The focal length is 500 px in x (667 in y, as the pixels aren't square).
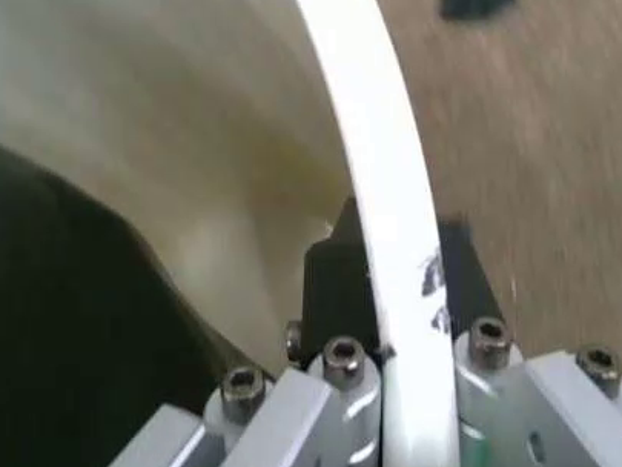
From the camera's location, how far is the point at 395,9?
0.425 m

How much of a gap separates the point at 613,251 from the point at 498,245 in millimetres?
73

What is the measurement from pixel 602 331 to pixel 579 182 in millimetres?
78

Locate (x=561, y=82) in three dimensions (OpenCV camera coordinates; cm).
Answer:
(18.3, -8.3, 36.0)

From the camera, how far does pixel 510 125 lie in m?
0.369

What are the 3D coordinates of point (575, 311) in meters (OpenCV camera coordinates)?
(0.177, 0.039, 0.331)

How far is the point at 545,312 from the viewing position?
33.8cm

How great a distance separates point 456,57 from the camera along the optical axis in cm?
39.5

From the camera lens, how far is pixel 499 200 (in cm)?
36.3

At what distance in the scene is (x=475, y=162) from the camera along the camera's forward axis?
0.375 meters

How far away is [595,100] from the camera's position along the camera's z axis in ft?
1.142

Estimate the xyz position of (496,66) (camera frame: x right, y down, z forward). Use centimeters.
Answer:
(14.3, -9.7, 38.1)

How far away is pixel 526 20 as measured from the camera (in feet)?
1.240

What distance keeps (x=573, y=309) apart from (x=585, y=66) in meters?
0.133

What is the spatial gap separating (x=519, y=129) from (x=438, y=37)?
0.293ft

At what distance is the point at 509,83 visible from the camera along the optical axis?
14.75 inches

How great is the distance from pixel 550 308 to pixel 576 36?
0.152 metres
